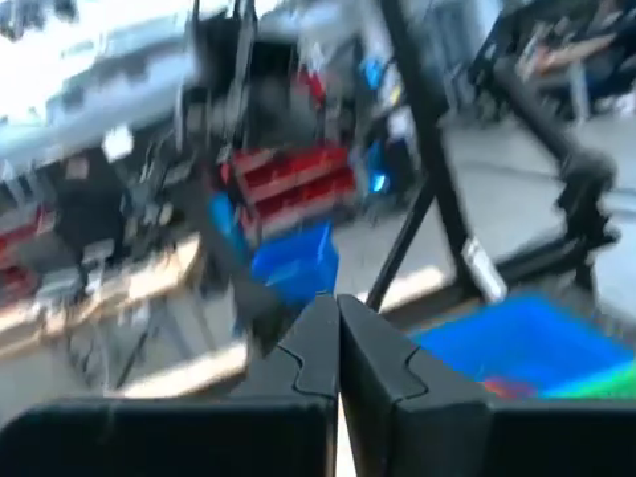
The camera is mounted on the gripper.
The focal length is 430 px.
What's the 3D distance point <244, 92> to point <628, 266>, in feet? Answer in a sentence. As the crow flies, point <244, 92> to point <628, 266> is 9.1 feet.
Roughly how far is point <284, 375> from point <286, 264> in the actual scene, in feet? Answer in a sentence. Point <284, 375> and point <286, 264> are 7.6 feet apart.
Point <346, 187> and point <85, 78>: distance, in feet? Answer in a sentence. As the crow flies, point <346, 187> to point <85, 78> is 9.1 feet.
ok so point <321, 194> and point <286, 264>, which one is further away from the camera in this shot
Answer in a sentence. In terms of distance to the camera, between point <321, 194> and point <286, 264> the larger belongs to point <321, 194>.
Report the depth value at point <284, 375>. (in feet) Answer in a sentence. From the viewpoint of this photo, point <284, 375> is 0.2 feet away.
In this picture, how far from the camera is point <628, 266>, in feet? Answer in a sentence. The distance between the lens and point <628, 266> is 8.1 feet.
So how far away from us is point <346, 187> in this picture, in feet? Answer in a sentence. The estimated depth of point <346, 187> from the camera is 14.1 feet.
does point <244, 92> sit further than 2 feet away from the lens no
